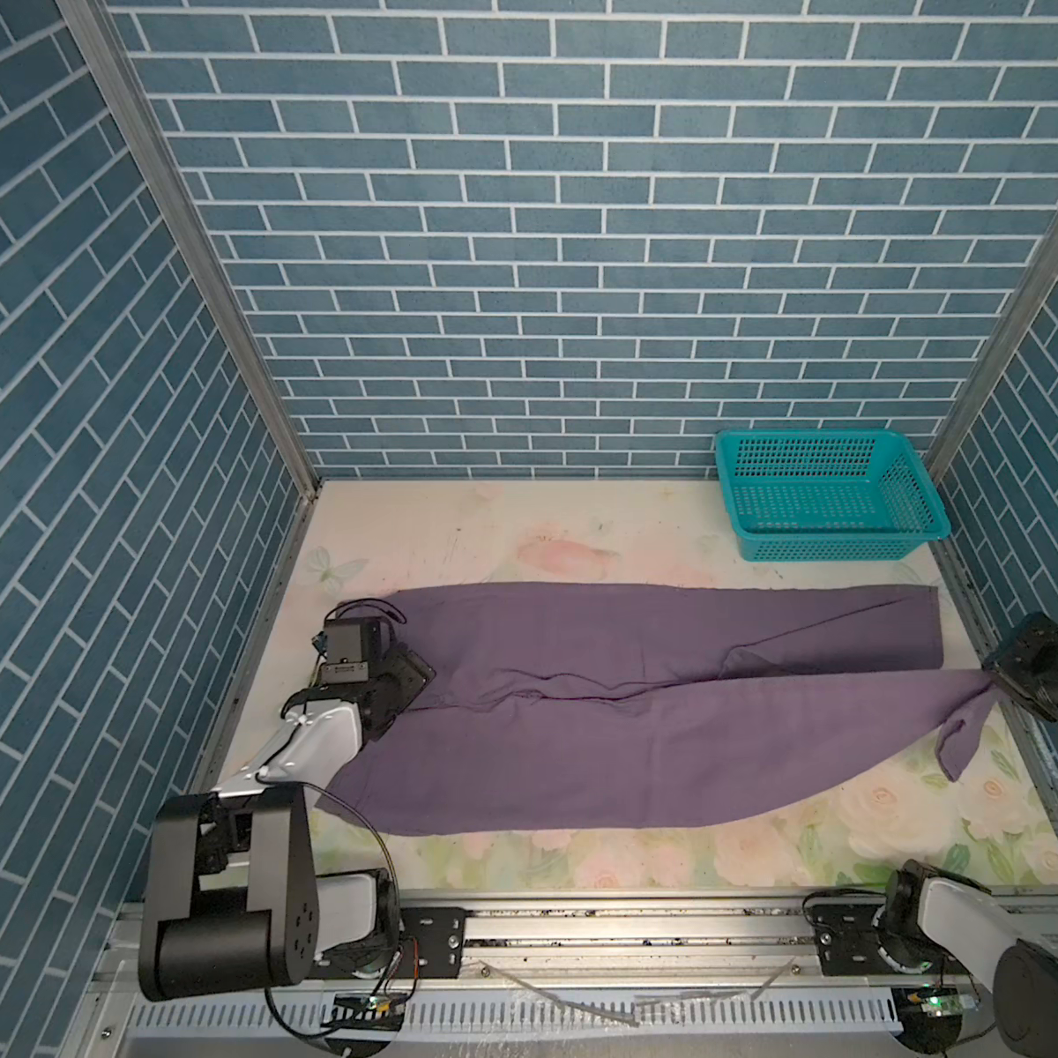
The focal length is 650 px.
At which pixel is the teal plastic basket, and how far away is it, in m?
(856, 495), 1.218 m
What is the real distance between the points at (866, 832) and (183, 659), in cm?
94.6
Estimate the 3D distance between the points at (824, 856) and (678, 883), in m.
0.190
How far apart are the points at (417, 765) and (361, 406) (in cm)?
62.2
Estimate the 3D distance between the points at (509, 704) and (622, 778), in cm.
18.6
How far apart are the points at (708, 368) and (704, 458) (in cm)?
20.0
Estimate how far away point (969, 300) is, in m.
0.988
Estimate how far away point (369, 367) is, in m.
1.075
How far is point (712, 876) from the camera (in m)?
0.804
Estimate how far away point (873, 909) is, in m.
0.770
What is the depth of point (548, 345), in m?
1.044
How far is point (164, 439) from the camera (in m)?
0.852
